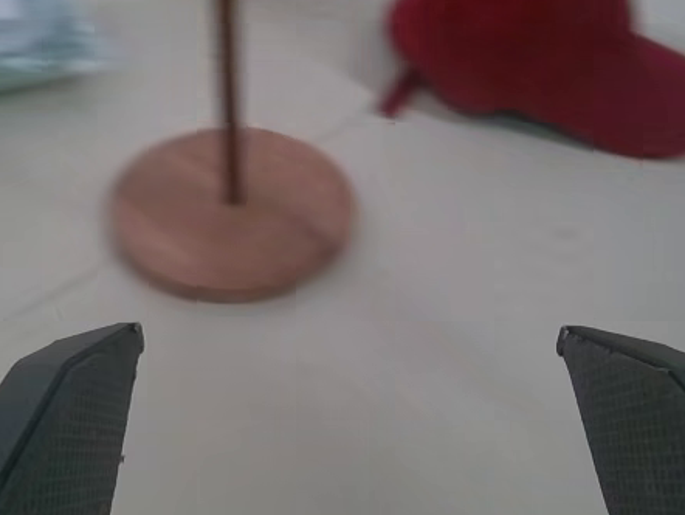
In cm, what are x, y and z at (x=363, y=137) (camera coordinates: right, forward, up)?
(1.3, 40.1, 7.6)

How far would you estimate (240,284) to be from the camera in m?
0.293

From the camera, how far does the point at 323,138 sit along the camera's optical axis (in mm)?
395

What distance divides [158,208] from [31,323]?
8.8cm

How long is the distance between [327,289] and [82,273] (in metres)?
0.123

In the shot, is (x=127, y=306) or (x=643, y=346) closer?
(x=643, y=346)

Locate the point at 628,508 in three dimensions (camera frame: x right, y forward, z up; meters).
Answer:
(0.039, 0.085, -0.035)

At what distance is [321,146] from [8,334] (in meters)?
0.212

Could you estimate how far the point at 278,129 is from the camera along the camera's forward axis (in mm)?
397

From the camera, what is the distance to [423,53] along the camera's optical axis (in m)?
0.426

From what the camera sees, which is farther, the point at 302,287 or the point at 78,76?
the point at 78,76

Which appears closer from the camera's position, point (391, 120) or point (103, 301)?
point (103, 301)

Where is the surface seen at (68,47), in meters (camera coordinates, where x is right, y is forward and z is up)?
(-0.174, 0.386, 0.134)

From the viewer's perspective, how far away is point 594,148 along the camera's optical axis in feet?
1.380

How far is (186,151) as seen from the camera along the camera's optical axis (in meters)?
0.357

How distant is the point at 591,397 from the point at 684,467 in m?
0.022

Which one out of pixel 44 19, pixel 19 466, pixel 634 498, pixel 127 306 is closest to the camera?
pixel 19 466

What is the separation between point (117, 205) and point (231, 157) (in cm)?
6.8

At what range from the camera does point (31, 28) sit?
15.34 inches

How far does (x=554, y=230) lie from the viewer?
357mm

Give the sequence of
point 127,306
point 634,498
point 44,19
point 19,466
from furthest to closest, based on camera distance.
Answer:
point 44,19, point 127,306, point 634,498, point 19,466

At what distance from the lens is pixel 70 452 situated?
6.9 centimetres
